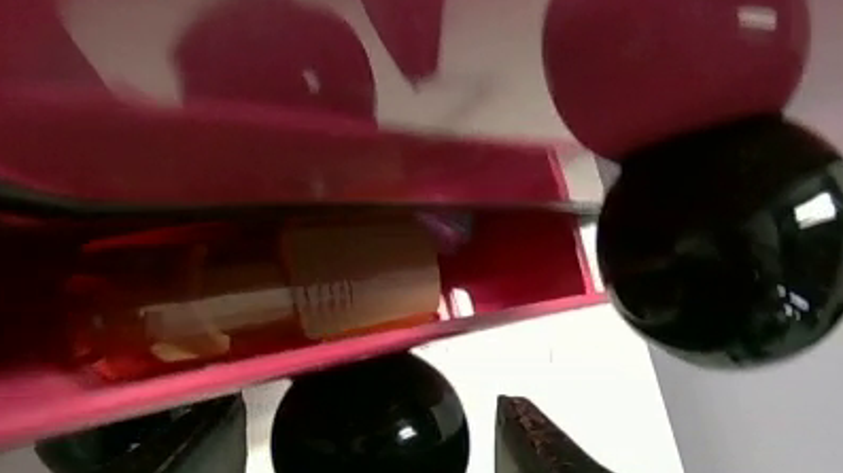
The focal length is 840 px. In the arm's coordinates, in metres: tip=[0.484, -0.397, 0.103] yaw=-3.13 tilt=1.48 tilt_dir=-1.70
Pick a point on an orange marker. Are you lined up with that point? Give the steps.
Orange marker: at (264, 302)
Going straight down, the gripper lands at: (366, 413)
Error right in the image: about -0.046 m
Error up in the image: about -0.005 m, after correcting for the viewing angle (in raw pixels, the point is above the landing spot)
Image right, in the arm's axes = (cos(yaw), sin(yaw)) = (cos(-3.13), sin(-3.13)) = (-1.000, -0.012)
Image up, in the arm's axes = (-sin(yaw), cos(yaw)) = (0.012, -1.000)
Move = error right * image right + error up * image up = -0.046 * (-1.000, -0.012) + (-0.005) * (0.012, -1.000) = (0.046, 0.006) m
Goal = tip + move = (0.484, -0.397) + (0.046, 0.006) = (0.530, -0.391) m
Length of the move = sqrt(0.046^2 + 0.006^2) = 0.046 m
Lined up (within 0.02 m)? 0.046 >= 0.02, so no
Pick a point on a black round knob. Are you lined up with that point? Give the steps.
Black round knob: at (370, 446)
Going straight down, the gripper lands at: (366, 413)
Error right in the image: about -0.011 m
Error up in the image: about -0.012 m
Image right, in the arm's axes = (cos(yaw), sin(yaw)) = (cos(-3.13), sin(-3.13)) = (-1.000, -0.012)
Image up, in the arm's axes = (-sin(yaw), cos(yaw)) = (0.012, -1.000)
Move = error right * image right + error up * image up = -0.011 * (-1.000, -0.012) + (-0.012) * (0.012, -1.000) = (0.011, 0.012) m
Goal = tip + move = (0.484, -0.397) + (0.011, 0.012) = (0.495, -0.385) m
Length of the move = sqrt(0.011^2 + 0.012^2) = 0.016 m
Lined up (within 0.02 m)? 0.016 < 0.02, so yes
